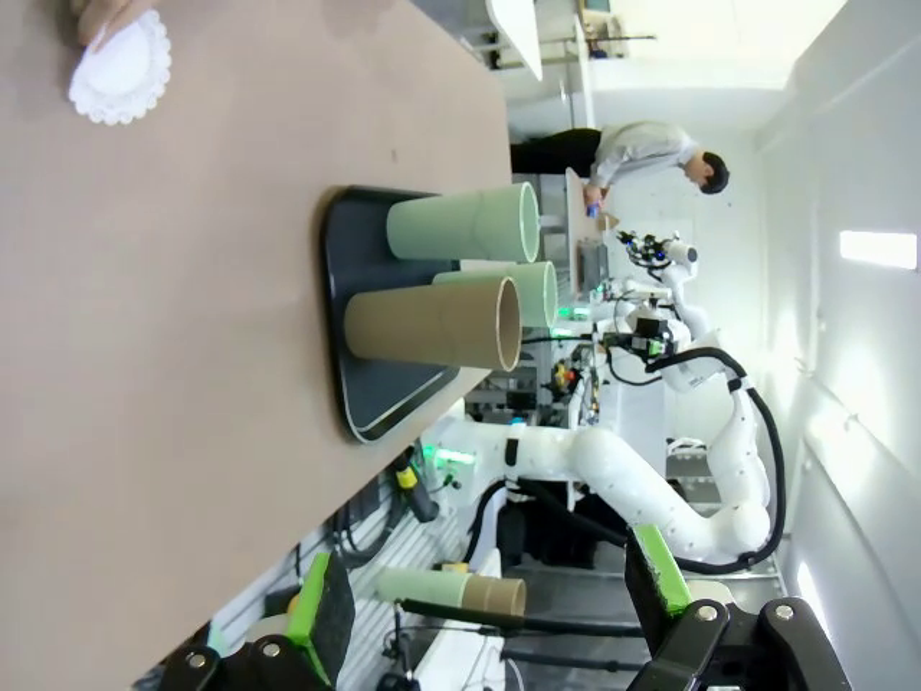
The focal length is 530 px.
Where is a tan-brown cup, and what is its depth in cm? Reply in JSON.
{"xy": [432, 323], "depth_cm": 46.2}
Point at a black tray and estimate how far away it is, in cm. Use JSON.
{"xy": [376, 402], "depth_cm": 56.8}
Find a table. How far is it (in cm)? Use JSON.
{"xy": [173, 432], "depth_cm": 30.9}
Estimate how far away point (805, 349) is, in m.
3.424
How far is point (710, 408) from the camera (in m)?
4.353
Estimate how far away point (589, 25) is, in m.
3.671
